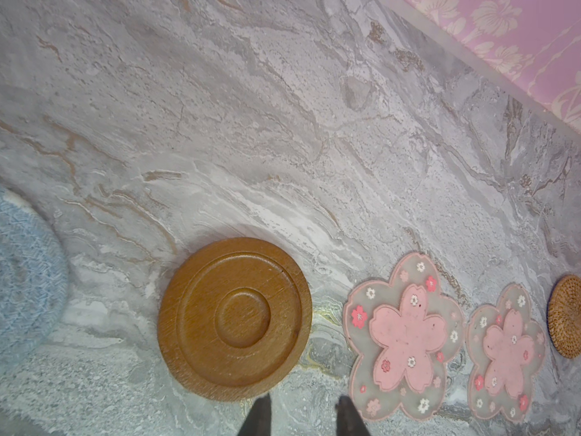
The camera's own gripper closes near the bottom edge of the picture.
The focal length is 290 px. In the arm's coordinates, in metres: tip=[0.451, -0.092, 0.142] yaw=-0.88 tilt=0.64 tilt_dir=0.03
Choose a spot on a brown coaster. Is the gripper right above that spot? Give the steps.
Brown coaster: at (235, 315)
Spot straight below the gripper: (229, 329)
Gap right in the image ≈ 0.004 m
Gap up in the image ≈ 0.010 m
Image right, in the arm's axes = (cos(yaw), sin(yaw)) = (cos(-0.88), sin(-0.88)) = (0.637, -0.771)
Image up, in the arm's axes = (-sin(yaw), cos(yaw)) = (0.771, 0.637)
Move = gap right × image right + gap up × image up = 0.004 × (0.637, -0.771) + 0.010 × (0.771, 0.637) = (0.010, 0.003) m
Target = tip + move = (0.451, -0.092) + (0.010, 0.003) = (0.461, -0.089) m
Length of the move = √(0.010² + 0.003²) = 0.010 m
Lined up (within 0.02 m)? 0.010 < 0.02, so yes
